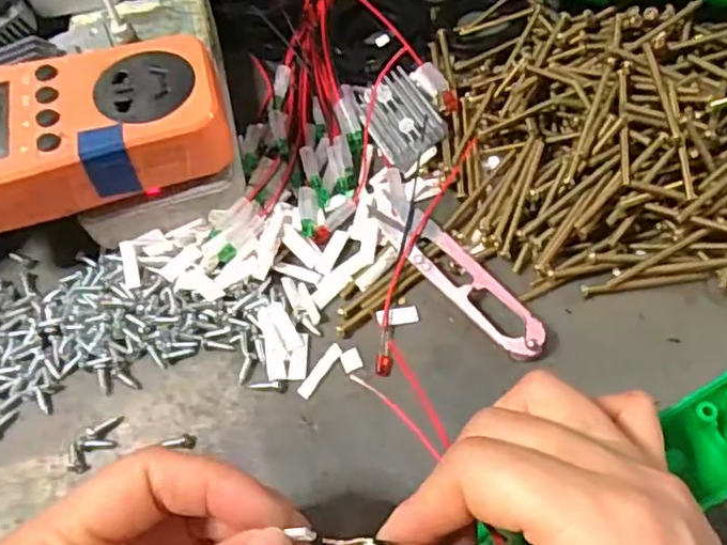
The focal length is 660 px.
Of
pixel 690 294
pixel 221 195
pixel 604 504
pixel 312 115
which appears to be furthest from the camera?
pixel 312 115

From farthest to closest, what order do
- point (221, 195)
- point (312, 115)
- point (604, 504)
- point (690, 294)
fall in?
point (312, 115) > point (221, 195) > point (690, 294) > point (604, 504)

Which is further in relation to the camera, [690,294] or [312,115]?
[312,115]

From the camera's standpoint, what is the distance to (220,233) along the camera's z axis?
308 millimetres

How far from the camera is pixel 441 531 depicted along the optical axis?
0.173m

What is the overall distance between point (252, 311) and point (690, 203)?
19.7 centimetres

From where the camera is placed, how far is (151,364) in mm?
296

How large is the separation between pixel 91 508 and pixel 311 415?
0.350ft

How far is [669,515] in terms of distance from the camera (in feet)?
0.489

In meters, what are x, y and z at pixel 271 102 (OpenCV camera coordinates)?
(-0.048, -0.090, 0.349)

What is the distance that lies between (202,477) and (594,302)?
180 mm

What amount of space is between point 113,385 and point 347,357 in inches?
4.02

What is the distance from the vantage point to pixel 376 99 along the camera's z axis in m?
0.328

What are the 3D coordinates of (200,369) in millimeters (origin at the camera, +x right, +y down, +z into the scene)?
(-70, 42, 291)

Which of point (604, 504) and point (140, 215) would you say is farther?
point (140, 215)

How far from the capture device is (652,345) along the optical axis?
0.879 feet

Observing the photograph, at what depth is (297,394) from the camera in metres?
0.278

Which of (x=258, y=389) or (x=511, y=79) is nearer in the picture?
(x=258, y=389)

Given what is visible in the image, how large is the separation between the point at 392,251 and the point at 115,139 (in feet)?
0.409

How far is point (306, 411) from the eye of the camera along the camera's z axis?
0.275 m

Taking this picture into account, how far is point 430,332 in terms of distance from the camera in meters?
0.284

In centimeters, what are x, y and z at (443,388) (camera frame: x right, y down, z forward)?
(3.3, 4.9, 27.2)

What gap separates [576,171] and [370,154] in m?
0.104
